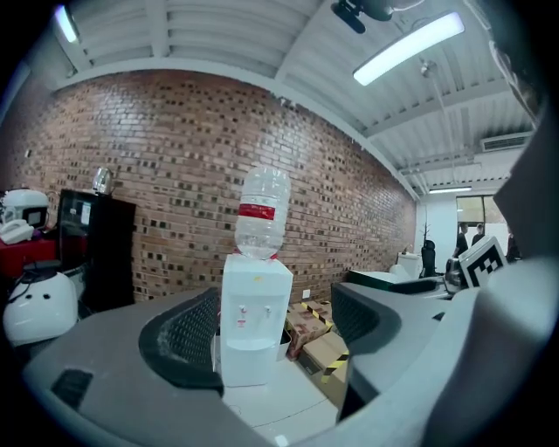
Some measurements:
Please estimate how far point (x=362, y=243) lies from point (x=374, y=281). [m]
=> 0.720
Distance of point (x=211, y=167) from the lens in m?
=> 0.895
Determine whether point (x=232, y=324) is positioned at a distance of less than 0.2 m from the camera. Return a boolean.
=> False
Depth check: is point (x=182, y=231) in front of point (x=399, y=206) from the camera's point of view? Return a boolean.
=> True
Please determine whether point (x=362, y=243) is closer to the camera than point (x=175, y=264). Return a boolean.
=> False
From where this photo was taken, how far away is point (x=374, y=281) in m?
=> 1.082
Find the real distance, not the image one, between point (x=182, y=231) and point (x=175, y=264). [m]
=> 0.250
